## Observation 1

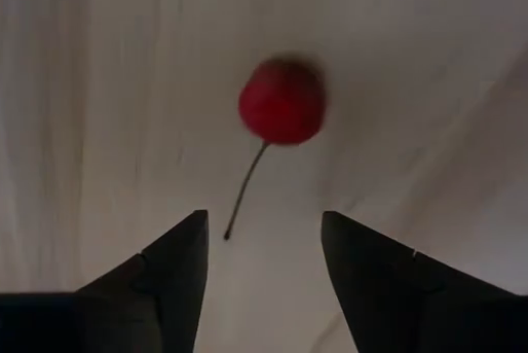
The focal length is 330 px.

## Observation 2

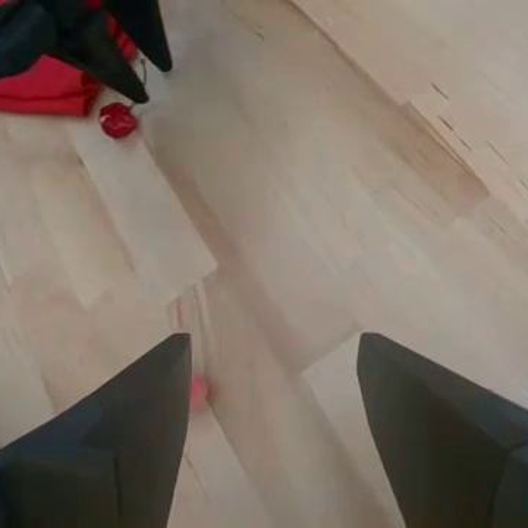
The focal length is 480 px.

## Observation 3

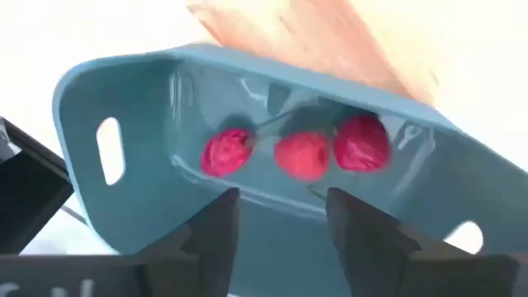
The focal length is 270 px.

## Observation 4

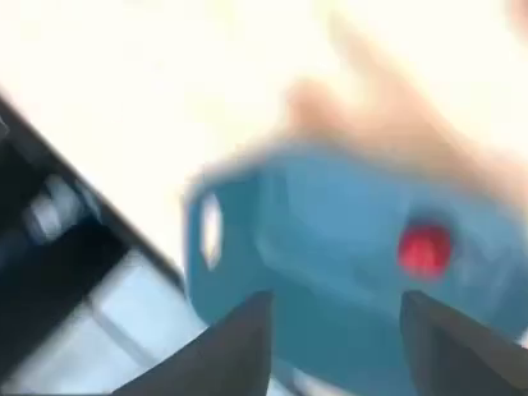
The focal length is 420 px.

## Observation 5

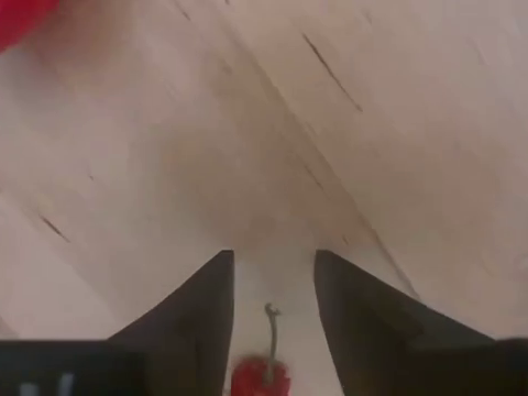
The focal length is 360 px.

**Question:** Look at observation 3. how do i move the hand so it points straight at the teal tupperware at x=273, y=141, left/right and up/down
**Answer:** 0.2in left, 0.4in up

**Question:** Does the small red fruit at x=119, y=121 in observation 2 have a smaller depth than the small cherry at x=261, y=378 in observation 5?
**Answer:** No

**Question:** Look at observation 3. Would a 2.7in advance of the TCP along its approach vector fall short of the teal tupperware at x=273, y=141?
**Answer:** No

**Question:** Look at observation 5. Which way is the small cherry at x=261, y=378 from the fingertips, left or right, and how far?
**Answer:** 0.2in left

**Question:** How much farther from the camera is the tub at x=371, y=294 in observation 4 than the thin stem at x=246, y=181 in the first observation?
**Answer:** 4.8in

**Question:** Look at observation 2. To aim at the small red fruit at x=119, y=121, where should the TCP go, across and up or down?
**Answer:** 3.7in left, 1.4in up

